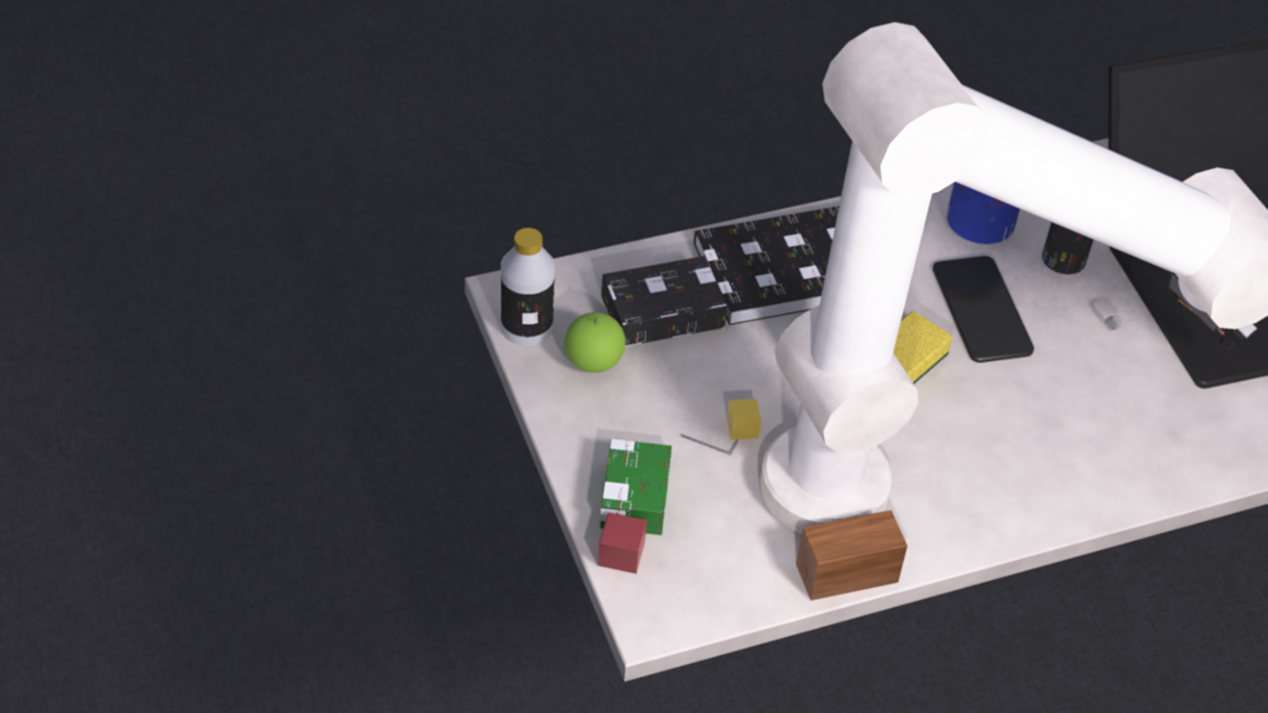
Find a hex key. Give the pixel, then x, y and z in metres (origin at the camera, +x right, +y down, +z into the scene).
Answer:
(711, 446), at (0.084, 0.098, 2.210)

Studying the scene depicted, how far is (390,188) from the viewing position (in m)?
3.703

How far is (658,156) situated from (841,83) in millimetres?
2032

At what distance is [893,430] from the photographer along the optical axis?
2.042 m

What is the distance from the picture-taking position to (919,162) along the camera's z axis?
175.0cm

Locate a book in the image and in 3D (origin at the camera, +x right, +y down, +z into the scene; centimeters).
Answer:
[770, 262], at (16.0, -11.0, 237.4)

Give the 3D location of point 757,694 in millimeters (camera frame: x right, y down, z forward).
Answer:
(184, 504, 3021)

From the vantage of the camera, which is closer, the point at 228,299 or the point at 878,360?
the point at 878,360

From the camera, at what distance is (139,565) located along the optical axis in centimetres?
312.0

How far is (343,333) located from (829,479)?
60.45 inches

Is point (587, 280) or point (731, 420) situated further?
point (587, 280)

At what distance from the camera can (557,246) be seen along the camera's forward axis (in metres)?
3.625

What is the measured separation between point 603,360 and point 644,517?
0.213m

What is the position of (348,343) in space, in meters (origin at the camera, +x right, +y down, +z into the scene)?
(-0.486, -0.022, 3.446)

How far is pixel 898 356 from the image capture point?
2.274 m

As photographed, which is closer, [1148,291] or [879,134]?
[879,134]

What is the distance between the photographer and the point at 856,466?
6.879ft

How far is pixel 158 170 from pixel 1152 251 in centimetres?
228.2

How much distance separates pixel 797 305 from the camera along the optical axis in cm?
234.6
